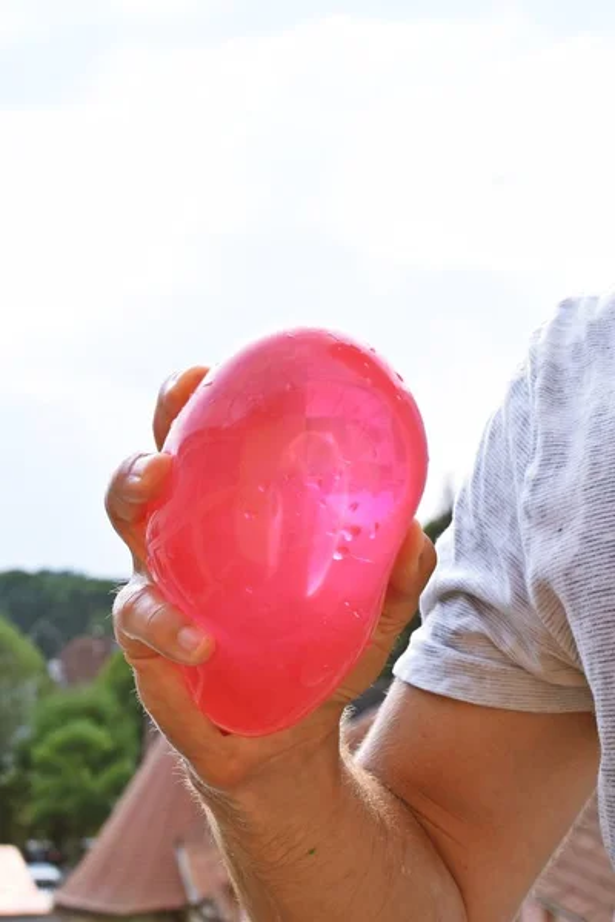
please estimate depth for the pink water balloon @ <286, 520>
Round it. Looks like 77 cm.
Could you estimate how far the spot at pixel <300, 348> is from the camera? Round it. About 78 cm from the camera.
How far are the spot at pixel <605, 595> and the spot at pixel <317, 463> from each other? Round it. My estimate is 12 cm.
Is the separation between the spot at pixel <317, 463> and the camera under 100 cm? (yes/no) Yes.
Estimate how far from the lens the spot at pixel <605, 595> is. Round it. The camera is 79 cm from the spot at pixel <605, 595>.
What depth does the camera see the spot at pixel <311, 449> at? Round it. That's 77 cm.
Estimate, in the real 3D scene, the distance from the spot at pixel <311, 449> to the pink water balloon @ <286, 520>. Round it. Roughly 3 cm in a straight line.
